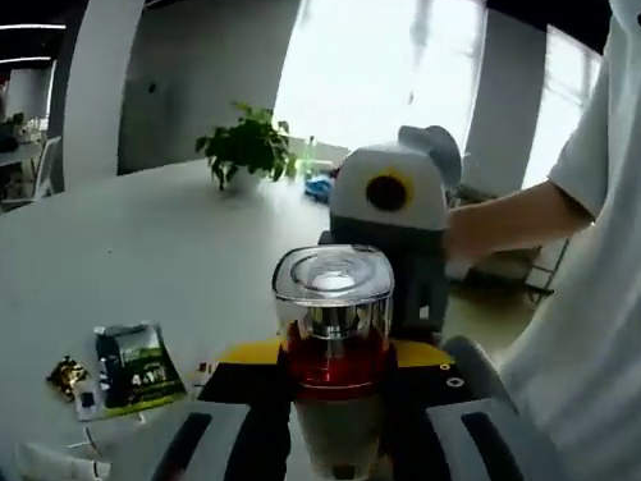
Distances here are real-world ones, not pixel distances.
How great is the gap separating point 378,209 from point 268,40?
279.1 cm

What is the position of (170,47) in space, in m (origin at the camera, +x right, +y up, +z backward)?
(-1.880, 2.274, -2.292)

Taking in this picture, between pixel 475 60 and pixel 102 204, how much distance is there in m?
2.788

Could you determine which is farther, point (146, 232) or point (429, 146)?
point (146, 232)

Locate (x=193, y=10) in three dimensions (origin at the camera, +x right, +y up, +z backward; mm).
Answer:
(-1582, 2676, -2079)

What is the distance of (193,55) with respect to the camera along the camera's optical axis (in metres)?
2.283

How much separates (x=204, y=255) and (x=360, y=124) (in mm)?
2084

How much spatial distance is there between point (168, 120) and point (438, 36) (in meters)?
3.044

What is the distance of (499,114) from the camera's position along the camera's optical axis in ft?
5.901

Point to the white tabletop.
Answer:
[85, 256]

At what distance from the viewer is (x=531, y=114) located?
169.2cm

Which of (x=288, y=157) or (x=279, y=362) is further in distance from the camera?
(x=288, y=157)

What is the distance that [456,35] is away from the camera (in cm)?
167.7

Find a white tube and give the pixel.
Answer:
(60, 468)

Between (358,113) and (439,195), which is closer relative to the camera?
(439,195)

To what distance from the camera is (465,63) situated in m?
1.769

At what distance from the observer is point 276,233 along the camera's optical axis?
0.765m

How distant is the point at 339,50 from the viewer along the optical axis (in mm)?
2039

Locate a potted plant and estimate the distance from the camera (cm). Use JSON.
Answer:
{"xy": [248, 149], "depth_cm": 91.8}

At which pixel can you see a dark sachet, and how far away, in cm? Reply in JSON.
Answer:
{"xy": [136, 369], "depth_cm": 27.9}

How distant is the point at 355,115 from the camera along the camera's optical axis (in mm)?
2240
